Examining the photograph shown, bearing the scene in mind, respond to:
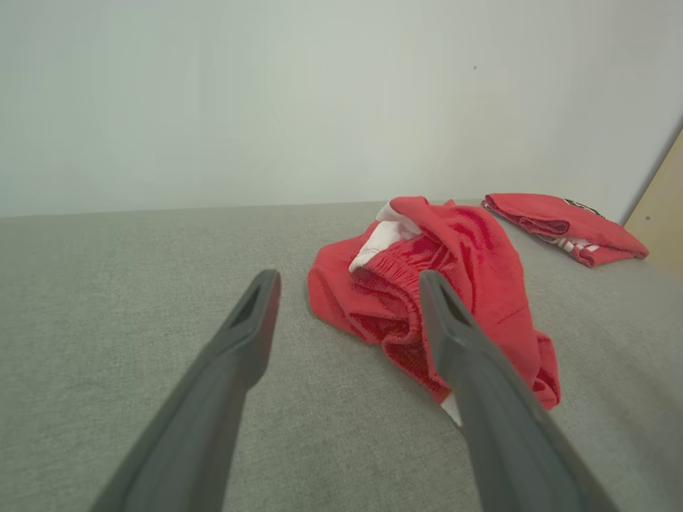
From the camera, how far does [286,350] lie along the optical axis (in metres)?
0.227

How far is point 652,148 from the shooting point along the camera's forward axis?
1.058 meters

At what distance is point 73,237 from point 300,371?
25.1 cm

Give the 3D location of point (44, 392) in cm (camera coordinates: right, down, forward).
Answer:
(-15.8, 7.3, 17.2)

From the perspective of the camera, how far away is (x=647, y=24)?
31.58 inches

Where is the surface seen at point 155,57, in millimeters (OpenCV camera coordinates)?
(-251, -268, 463)

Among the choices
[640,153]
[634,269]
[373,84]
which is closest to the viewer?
[634,269]

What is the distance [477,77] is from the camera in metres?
0.689

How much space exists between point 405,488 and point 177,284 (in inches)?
8.30

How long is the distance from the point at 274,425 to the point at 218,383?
0.437 ft

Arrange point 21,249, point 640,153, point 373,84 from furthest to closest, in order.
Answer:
1. point 640,153
2. point 373,84
3. point 21,249

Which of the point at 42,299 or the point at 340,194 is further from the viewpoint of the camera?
the point at 340,194

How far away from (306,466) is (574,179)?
1099 millimetres

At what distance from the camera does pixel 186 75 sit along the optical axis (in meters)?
0.488

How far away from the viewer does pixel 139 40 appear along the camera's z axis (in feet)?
1.468

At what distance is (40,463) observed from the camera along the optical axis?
146 millimetres

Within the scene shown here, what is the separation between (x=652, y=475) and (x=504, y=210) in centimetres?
37.2

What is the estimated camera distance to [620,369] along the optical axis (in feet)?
0.922

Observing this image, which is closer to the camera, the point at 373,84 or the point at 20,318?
the point at 20,318

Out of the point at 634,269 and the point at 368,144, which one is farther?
the point at 368,144

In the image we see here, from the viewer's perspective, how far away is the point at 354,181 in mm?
689

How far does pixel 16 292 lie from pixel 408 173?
0.656 m

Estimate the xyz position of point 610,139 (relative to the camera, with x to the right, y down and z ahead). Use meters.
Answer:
(0.743, -0.324, 0.947)
